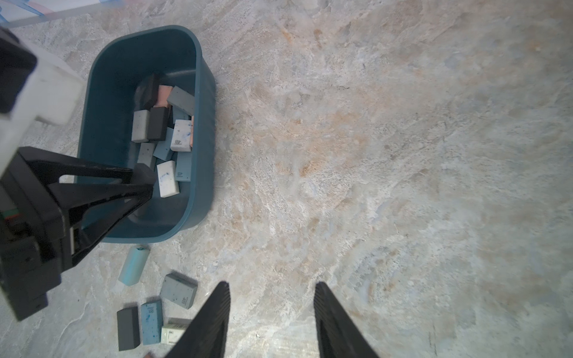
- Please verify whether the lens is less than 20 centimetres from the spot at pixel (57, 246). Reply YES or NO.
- YES.
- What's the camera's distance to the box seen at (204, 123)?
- 24.2 centimetres.
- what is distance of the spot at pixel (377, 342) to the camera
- 21.2 centimetres.
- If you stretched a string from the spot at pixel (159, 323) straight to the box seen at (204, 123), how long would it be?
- 24.3 centimetres.
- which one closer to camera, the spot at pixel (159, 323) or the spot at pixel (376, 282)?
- The spot at pixel (376, 282).
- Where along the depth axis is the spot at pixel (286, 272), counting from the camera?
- 24.1 centimetres.
